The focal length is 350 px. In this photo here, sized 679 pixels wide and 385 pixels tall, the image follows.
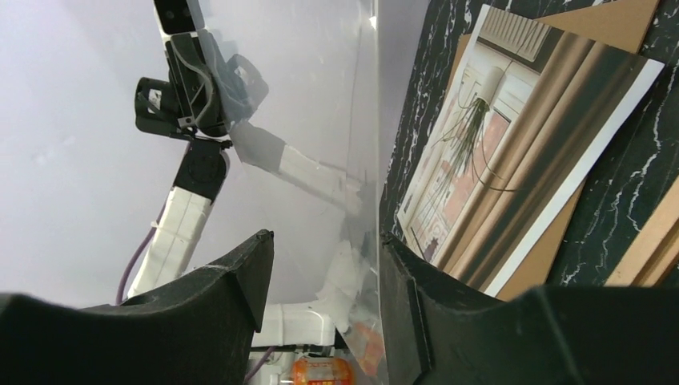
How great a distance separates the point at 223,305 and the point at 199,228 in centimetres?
42.8

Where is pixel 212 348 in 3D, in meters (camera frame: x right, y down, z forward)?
(-0.028, 0.033, 0.076)

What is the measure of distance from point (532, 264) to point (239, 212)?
1.992 feet

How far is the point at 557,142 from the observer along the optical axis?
1.144ft

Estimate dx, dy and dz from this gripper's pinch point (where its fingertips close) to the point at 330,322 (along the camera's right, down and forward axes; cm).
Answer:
(-0.8, 18.6, 40.9)

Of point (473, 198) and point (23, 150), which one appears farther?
point (23, 150)

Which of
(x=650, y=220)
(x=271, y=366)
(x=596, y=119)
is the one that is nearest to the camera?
(x=650, y=220)

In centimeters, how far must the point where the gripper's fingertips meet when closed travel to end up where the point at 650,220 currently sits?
25.0

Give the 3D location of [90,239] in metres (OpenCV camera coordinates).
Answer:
(-0.557, 0.096, 0.766)

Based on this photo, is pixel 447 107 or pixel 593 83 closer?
pixel 593 83

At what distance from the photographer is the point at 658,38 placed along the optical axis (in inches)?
10.81

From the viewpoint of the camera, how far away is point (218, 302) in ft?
0.261

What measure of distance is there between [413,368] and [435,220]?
0.513m

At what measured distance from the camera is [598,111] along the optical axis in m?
0.309

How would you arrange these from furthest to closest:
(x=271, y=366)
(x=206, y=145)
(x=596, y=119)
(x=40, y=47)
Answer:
(x=271, y=366)
(x=40, y=47)
(x=206, y=145)
(x=596, y=119)

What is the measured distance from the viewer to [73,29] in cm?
62.2

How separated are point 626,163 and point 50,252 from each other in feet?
3.323

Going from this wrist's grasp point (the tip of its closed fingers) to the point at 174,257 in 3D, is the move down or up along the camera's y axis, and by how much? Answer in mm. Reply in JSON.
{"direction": "down", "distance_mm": 66}

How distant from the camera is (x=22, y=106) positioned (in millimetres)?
653

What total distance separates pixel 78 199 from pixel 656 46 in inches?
36.93

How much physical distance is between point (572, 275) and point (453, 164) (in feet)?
0.818

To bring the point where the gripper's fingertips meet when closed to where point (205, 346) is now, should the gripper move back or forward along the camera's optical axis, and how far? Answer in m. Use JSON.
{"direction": "back", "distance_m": 0.078}

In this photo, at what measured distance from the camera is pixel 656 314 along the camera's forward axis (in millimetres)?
32

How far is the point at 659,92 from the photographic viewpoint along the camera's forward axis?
269mm

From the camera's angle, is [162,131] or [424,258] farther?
[424,258]

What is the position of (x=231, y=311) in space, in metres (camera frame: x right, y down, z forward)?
(-0.028, 0.029, 0.088)

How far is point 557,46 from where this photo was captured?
36.4cm
